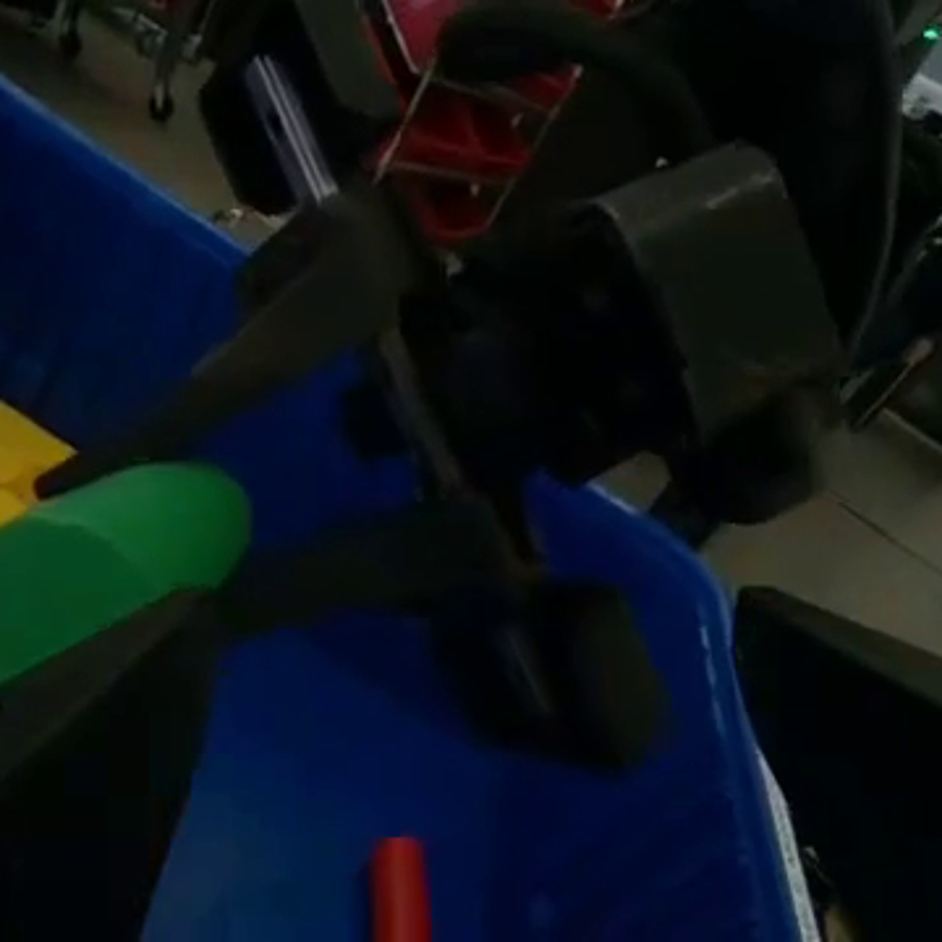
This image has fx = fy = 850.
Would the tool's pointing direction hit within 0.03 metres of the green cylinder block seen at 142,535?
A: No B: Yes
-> A
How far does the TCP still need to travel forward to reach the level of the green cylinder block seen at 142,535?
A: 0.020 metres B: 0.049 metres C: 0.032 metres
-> C
